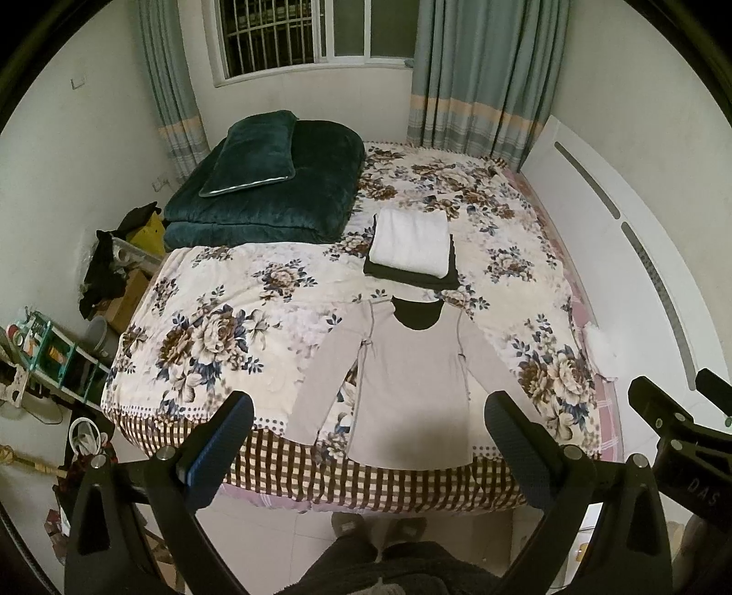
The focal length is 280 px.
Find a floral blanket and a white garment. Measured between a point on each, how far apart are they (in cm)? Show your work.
Floral blanket: at (224, 321), depth ≈ 81.1 cm
White garment: at (410, 240), depth ≈ 84.1 cm
Difference across the image ≈ 63.7 cm
Depth difference = 84.1 - 81.1 = 3.0 cm
Total distance = √(difference across the image² + depth difference²) = √(63.7² + 3.0²) = 63.8 cm
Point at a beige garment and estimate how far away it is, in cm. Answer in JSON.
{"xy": [410, 416], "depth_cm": 66.3}
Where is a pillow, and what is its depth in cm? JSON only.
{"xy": [255, 155], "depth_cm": 95.0}
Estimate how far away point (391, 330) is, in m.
0.81
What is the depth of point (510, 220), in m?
1.09
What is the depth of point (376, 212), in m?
1.09
